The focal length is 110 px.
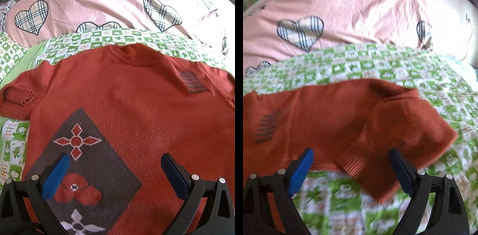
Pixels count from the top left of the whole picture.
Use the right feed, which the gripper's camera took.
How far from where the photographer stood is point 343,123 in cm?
17.9

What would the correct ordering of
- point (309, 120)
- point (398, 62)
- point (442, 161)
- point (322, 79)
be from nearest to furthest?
point (442, 161)
point (309, 120)
point (322, 79)
point (398, 62)

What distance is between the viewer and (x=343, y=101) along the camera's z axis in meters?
0.206

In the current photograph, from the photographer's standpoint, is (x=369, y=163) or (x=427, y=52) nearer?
(x=369, y=163)

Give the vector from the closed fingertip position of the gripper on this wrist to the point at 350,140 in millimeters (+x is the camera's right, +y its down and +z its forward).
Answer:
(-4, -5, 31)

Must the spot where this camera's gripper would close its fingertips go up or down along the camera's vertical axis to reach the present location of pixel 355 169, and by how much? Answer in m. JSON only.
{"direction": "down", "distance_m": 0.026}

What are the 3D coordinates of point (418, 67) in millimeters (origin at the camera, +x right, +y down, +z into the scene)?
(178, -151, 281)

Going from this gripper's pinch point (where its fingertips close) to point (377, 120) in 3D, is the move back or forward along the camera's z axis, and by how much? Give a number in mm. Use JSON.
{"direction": "forward", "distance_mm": 29}

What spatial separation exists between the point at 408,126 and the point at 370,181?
0.083 m

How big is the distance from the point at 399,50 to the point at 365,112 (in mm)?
327

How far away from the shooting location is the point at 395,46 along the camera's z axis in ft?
1.210

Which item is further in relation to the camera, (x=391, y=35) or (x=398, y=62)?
(x=391, y=35)

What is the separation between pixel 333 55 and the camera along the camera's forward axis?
32.7cm

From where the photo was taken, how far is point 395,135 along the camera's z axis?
136mm

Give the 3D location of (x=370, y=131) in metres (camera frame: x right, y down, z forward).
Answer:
(0.013, 0.019, 0.152)

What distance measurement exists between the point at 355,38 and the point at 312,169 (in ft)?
1.442

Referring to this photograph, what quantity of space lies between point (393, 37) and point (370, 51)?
0.501 feet

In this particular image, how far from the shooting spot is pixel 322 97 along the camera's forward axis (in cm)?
21.6

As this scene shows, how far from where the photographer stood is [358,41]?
36.2 centimetres

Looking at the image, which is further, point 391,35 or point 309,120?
point 391,35

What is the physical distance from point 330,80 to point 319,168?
20.2cm

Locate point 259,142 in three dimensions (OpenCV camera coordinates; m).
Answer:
(-0.215, 0.053, 0.159)

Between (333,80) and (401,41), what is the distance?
0.366 meters

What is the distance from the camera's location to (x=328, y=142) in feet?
0.525

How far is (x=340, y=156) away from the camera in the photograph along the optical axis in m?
0.142

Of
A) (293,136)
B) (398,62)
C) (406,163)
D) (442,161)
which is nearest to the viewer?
(406,163)

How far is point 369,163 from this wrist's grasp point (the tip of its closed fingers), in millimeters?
28
